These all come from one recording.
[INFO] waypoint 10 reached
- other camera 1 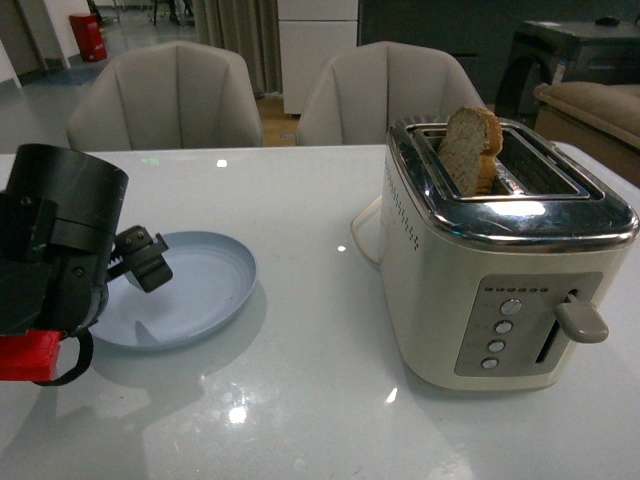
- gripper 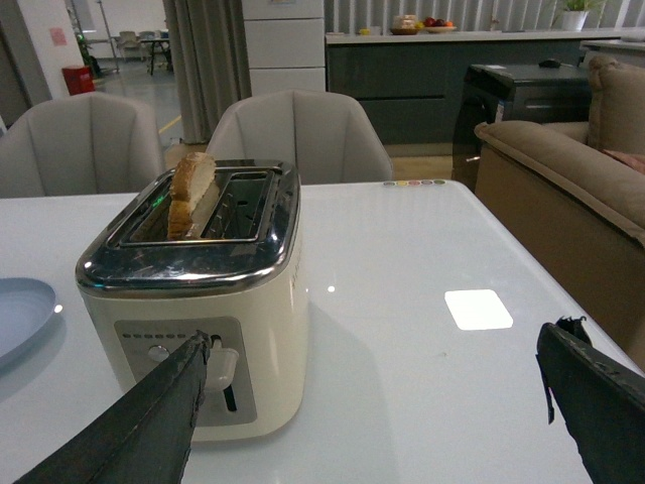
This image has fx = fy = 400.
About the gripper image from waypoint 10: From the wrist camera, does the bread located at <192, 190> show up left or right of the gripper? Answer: Left.
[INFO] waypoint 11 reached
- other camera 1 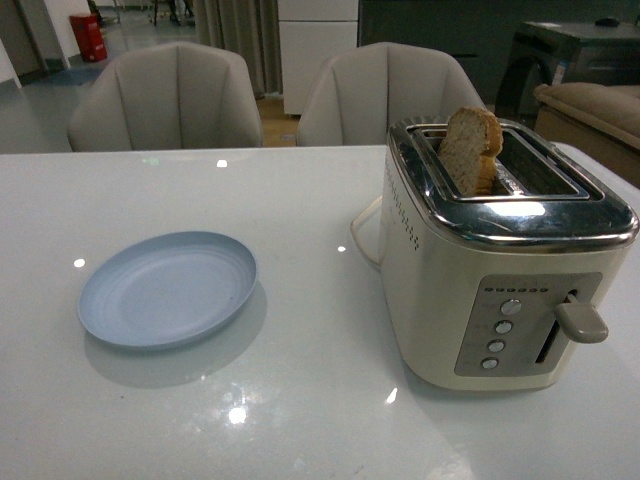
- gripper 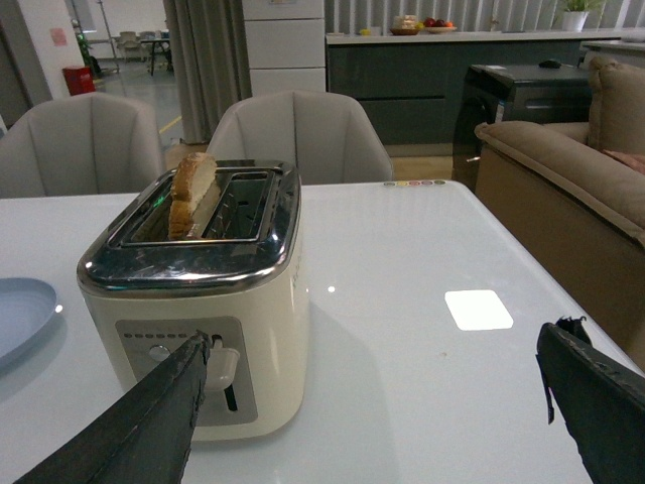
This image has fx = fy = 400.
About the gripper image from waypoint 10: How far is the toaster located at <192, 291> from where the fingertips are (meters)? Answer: ~0.175m.
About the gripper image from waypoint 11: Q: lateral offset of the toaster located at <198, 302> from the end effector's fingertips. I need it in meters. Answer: 0.088m to the left.
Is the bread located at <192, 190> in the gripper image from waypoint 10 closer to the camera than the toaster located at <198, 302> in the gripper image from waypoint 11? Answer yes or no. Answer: No.
